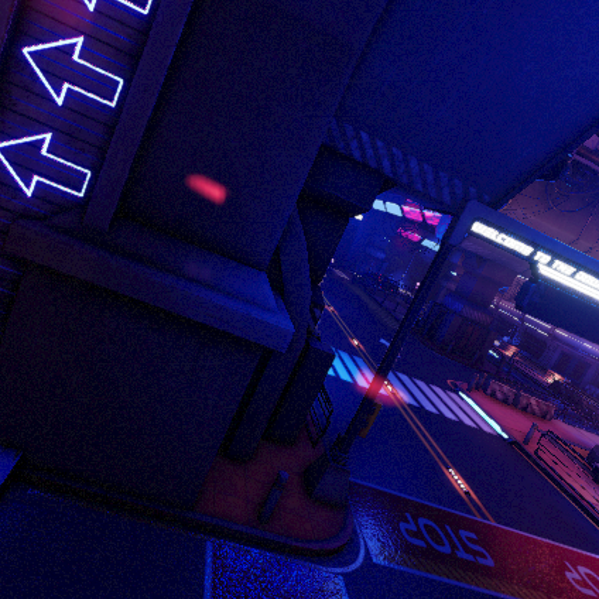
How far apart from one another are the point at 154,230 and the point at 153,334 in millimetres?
1666

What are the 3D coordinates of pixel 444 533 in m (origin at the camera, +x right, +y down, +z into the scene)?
(3.57, 5.77, 11.77)

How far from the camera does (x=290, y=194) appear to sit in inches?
291

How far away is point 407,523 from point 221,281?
8058mm

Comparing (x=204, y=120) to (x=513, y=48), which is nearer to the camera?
(x=204, y=120)

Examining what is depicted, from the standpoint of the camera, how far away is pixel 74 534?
7.05 metres

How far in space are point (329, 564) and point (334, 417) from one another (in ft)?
21.0

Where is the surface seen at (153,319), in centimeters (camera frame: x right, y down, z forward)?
(-236, 31, 718)

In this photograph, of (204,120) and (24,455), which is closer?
(204,120)

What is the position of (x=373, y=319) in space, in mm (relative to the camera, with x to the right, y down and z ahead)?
(5544, 1450, 34727)

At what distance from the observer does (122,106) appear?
6.35 meters

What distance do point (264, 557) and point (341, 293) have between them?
1276 inches

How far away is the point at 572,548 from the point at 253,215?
14.1 m

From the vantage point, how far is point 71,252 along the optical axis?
6408mm

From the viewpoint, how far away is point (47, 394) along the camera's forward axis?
7.25 meters

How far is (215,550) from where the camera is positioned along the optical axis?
26.3ft

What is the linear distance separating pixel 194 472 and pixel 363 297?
3647 cm

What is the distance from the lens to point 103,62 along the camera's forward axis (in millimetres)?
6329

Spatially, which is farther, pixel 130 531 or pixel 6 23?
pixel 130 531

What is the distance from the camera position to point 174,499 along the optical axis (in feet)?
26.9

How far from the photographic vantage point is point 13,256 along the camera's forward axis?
271 inches

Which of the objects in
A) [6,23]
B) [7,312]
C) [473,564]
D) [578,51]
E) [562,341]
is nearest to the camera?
[6,23]

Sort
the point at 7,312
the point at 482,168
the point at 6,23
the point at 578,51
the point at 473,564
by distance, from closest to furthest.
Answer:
the point at 6,23 < the point at 7,312 < the point at 578,51 < the point at 482,168 < the point at 473,564
